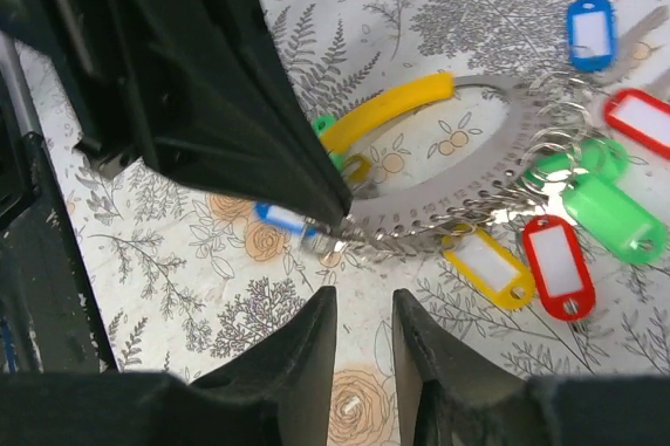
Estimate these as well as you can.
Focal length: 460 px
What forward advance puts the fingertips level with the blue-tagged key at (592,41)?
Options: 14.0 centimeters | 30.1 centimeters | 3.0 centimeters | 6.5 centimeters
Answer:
14.0 centimeters
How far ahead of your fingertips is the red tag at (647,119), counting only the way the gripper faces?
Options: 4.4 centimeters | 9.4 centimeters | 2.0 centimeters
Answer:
9.4 centimeters
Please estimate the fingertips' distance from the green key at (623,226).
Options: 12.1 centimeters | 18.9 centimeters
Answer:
12.1 centimeters
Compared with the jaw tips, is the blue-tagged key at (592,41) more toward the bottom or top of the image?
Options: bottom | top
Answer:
top
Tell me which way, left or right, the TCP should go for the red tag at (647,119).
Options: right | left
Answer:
right
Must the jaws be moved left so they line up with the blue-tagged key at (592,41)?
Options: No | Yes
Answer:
No
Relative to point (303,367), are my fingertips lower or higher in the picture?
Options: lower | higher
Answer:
higher
